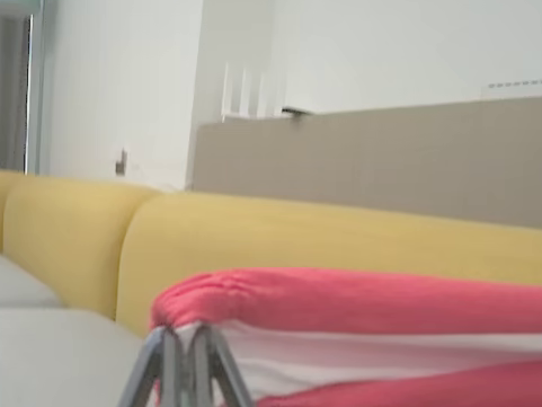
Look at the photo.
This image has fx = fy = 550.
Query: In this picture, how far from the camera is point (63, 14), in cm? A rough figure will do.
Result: 279 cm
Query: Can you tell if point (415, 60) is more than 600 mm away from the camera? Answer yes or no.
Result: yes
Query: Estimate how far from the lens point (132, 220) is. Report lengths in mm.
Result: 1443 mm
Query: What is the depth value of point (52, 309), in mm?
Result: 1246 mm
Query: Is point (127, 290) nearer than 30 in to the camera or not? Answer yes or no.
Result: no
